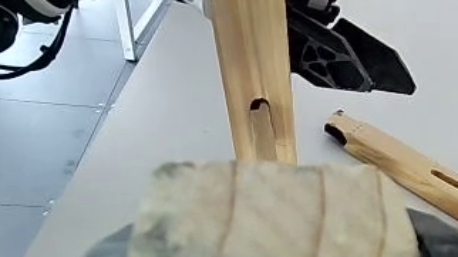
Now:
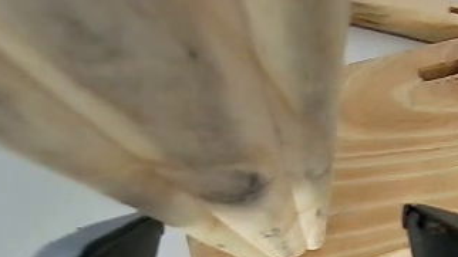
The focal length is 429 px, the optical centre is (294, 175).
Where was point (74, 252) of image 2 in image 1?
on the gripper
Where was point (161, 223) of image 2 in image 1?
on the gripper
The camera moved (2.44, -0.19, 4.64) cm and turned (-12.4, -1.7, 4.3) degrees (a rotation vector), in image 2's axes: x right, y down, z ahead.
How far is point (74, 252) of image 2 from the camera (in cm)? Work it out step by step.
Match in image 1: it moves with the camera, so can't triangulate
Depth by eye ≈ 7.2 cm
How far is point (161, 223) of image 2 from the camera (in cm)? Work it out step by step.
Match in image 1: it moves with the camera, so can't triangulate
Depth by eye ≈ 9.2 cm
